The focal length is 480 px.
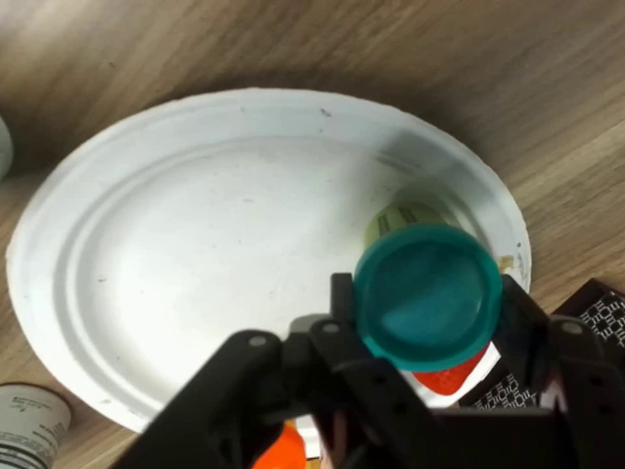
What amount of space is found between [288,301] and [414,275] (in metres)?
0.08

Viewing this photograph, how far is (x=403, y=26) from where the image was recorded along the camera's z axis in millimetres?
156

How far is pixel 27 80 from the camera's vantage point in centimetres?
16.5

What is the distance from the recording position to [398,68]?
0.16 m

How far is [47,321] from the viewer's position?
197 millimetres

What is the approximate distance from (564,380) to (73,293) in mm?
180

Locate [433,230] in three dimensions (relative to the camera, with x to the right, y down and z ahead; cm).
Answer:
(3.7, -0.1, 14.5)

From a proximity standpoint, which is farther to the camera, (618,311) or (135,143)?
(618,311)

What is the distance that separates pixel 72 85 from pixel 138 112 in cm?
2.2

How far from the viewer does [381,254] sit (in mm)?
147

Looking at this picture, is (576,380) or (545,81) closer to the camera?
(576,380)

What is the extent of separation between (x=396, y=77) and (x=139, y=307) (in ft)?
0.48

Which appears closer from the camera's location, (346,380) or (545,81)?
(346,380)

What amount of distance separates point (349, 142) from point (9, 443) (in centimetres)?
21.6

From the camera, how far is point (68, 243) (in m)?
0.18

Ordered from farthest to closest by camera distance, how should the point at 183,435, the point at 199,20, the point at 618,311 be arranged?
the point at 618,311
the point at 199,20
the point at 183,435

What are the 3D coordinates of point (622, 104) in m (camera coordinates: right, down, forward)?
(0.116, -0.049, 0.174)

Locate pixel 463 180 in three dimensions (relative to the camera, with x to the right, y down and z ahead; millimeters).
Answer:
(57, -20, 179)

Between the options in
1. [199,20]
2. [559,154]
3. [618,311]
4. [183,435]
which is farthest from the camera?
[618,311]

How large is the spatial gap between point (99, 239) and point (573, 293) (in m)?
0.22

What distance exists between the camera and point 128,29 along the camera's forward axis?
156 mm

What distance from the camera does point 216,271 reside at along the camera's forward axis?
205 millimetres

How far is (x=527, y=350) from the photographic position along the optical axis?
0.427 ft
